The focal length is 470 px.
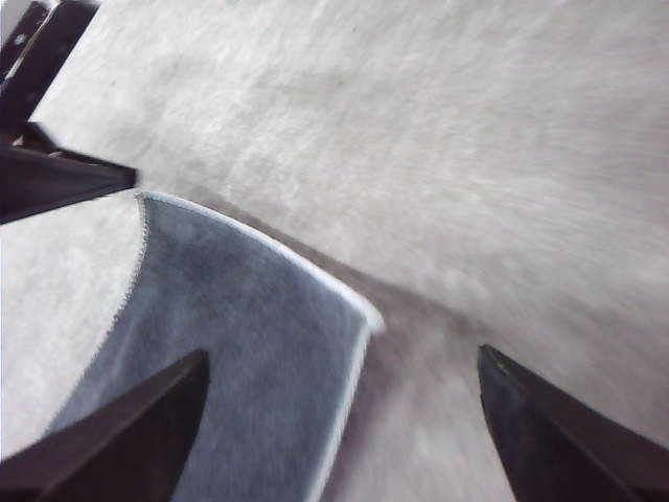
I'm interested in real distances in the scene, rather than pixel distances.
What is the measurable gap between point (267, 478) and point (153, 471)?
13.3 cm

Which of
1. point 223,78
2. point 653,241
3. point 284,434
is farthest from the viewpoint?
point 223,78

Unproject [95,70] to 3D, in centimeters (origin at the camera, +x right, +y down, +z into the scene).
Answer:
(-30.3, -21.9, 58.1)

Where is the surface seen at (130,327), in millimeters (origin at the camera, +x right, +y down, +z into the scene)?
(-143, 53, 319)

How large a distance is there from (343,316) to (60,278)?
0.322 metres

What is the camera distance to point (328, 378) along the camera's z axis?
21.2cm

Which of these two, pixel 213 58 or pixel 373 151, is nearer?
pixel 373 151

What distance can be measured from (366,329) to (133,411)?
11.4 centimetres

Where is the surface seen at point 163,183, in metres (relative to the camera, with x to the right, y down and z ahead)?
(-0.142, -0.052, 0.375)

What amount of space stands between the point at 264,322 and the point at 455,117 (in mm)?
142

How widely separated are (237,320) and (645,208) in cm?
19.6

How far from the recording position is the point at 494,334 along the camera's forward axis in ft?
0.591

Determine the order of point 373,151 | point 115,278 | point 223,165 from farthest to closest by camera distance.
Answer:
point 115,278
point 223,165
point 373,151

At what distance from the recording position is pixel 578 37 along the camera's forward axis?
0.210 metres

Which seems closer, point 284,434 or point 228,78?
point 284,434

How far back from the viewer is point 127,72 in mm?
518

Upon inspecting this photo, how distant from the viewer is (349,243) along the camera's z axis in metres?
0.240

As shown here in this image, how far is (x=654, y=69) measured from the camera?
184mm

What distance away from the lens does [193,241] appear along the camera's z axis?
0.310m

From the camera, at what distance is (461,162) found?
220mm

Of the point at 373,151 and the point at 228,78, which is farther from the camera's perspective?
the point at 228,78

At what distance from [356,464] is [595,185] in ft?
0.471

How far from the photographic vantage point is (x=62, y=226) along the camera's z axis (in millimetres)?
458
